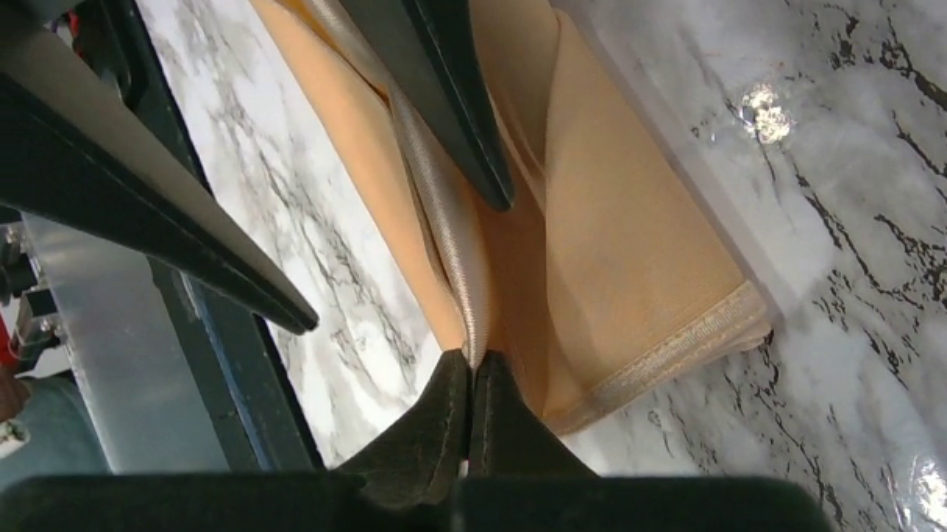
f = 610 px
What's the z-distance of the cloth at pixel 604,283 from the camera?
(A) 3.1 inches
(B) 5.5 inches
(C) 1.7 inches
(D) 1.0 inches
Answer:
(B)
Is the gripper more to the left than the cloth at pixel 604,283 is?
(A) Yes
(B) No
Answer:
(A)
